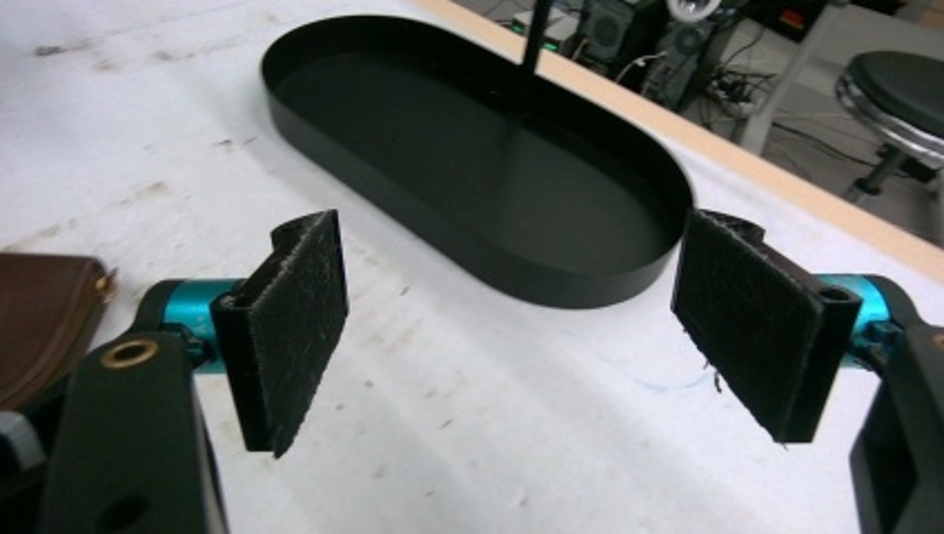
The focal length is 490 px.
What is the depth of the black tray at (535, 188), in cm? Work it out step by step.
Real size ≈ 28.8 cm
Opposite edges: (268, 54), (666, 258)
Size in pixels = sqrt((666 - 268)^2 + (258 - 54)^2) = 447 px
Distance from the camera = focal length * real size / size in pixels = 490 * 28.8 / 447 = 31.6 cm
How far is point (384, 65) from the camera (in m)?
0.377
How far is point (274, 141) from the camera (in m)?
0.305
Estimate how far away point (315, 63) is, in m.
0.362
